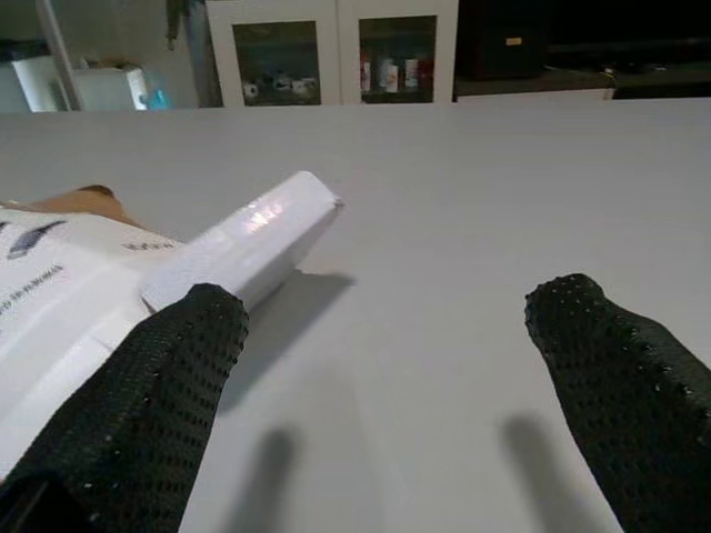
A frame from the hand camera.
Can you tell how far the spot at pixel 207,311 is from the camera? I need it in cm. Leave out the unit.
8.4
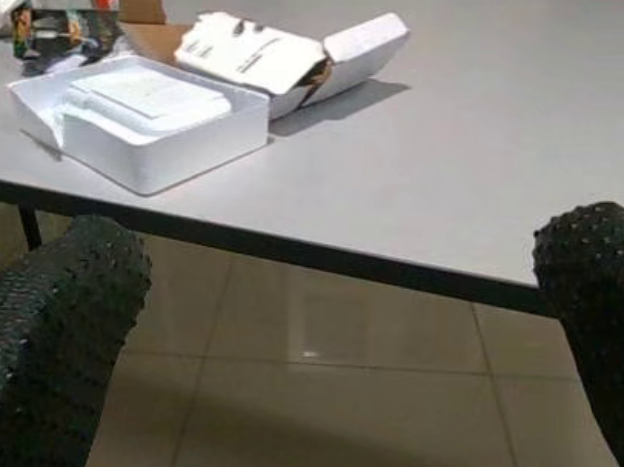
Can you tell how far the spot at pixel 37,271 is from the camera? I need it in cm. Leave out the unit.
7.6
